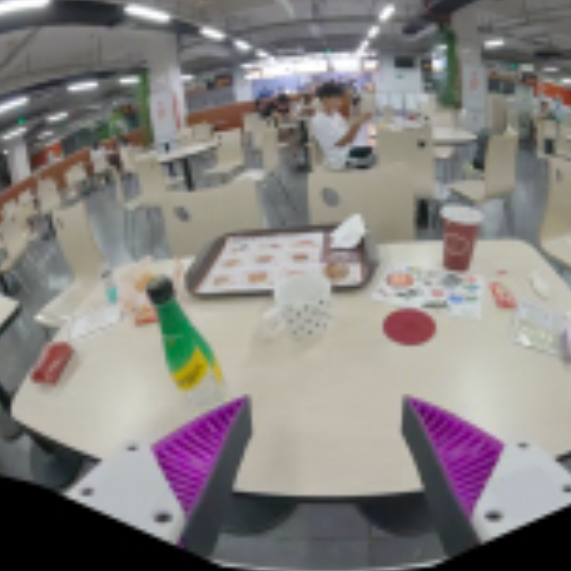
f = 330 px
Q: closer one? pixel (354, 61) / the red cup @ (463, 242)
A: red cup @ (463, 242)
Q: Depth estimate for the pale round table @ (321, 418), please. In inches, please.
A: 16.2
Q: Pick the nearer of pixel (463, 328) and pixel (189, 505).
A: pixel (189, 505)
Q: Please tell me the depth of pixel (287, 39) as seen from the camera. In inches, please.
A: 236.9
Q: Checking: how far is the dark red disc @ (411, 328) from my camera right now (inches)?
A: 20.6
